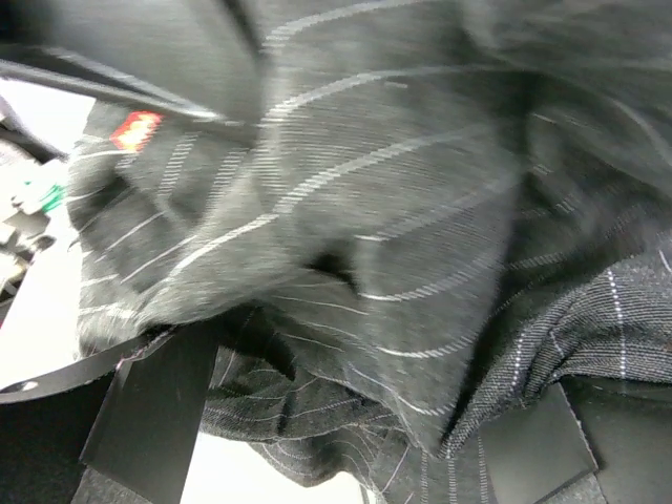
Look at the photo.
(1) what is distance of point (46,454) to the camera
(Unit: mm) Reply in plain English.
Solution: The distance from the camera to point (46,454) is 63 millimeters.
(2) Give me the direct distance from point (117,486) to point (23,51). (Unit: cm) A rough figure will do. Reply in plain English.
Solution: Going straight from point (117,486) to point (23,51) covers 9 centimeters.
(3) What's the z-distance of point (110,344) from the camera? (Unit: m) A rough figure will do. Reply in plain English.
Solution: From the lens, point (110,344) is about 0.11 meters away.
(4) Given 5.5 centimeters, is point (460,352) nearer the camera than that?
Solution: No.
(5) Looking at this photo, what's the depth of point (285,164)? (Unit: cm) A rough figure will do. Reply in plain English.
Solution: The z-distance from the camera to point (285,164) is 8 centimeters.
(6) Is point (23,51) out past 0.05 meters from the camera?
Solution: Yes.
